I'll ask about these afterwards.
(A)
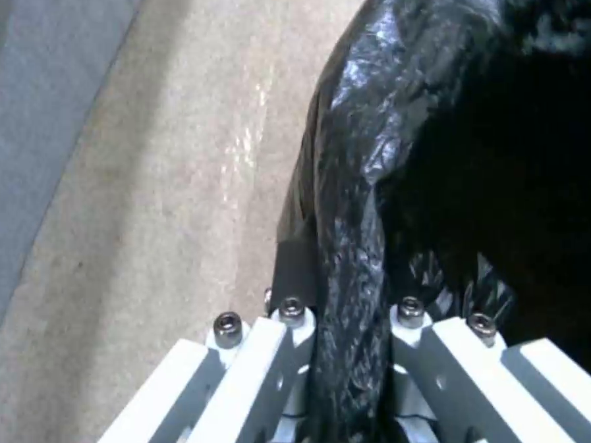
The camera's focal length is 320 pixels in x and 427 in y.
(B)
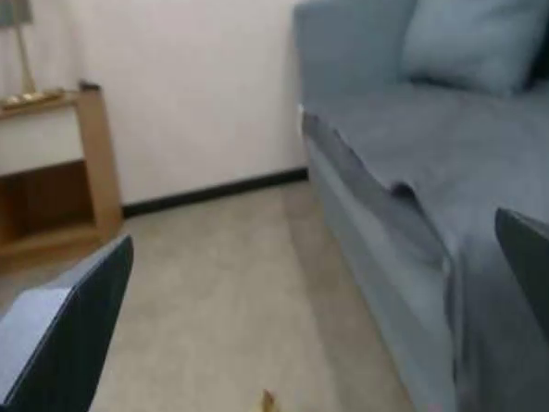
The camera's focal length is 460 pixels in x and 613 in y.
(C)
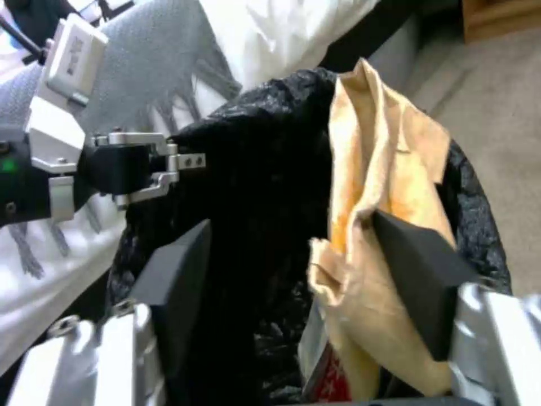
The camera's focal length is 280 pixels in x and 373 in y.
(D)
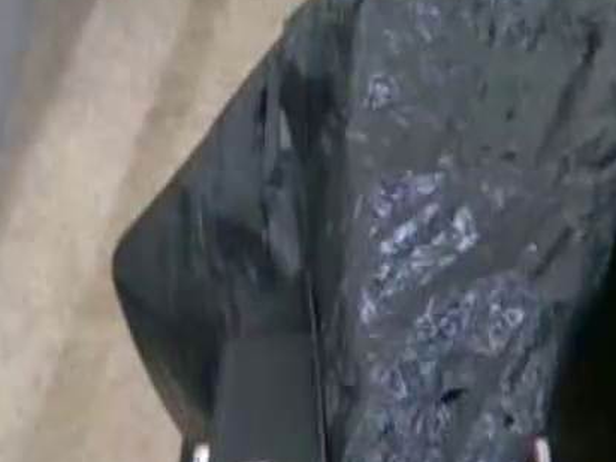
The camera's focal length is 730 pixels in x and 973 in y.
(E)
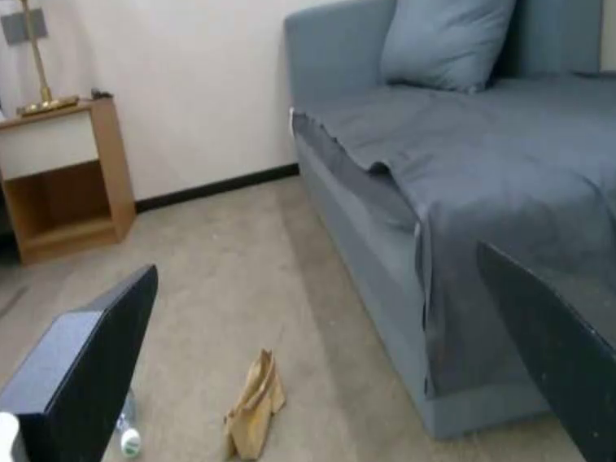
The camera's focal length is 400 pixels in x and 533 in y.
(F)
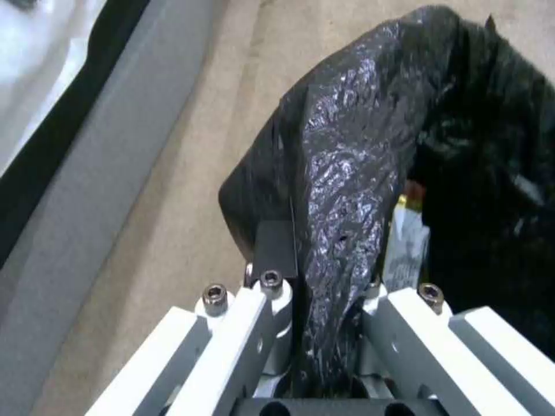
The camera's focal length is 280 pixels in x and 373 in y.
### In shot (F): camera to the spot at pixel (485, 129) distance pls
16.1 cm

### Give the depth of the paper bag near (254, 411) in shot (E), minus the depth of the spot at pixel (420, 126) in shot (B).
-28.1 cm

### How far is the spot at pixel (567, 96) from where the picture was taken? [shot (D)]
11.7 cm

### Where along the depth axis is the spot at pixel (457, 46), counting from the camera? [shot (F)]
13.3 cm

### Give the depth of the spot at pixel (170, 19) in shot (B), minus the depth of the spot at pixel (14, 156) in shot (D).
113.1 cm

